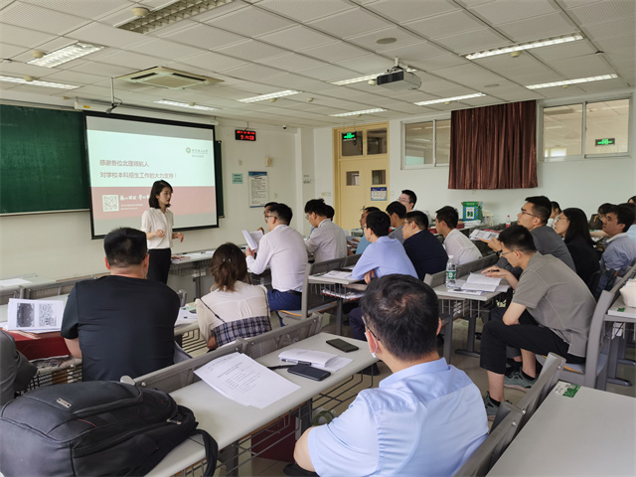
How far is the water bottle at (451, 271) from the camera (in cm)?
346.2
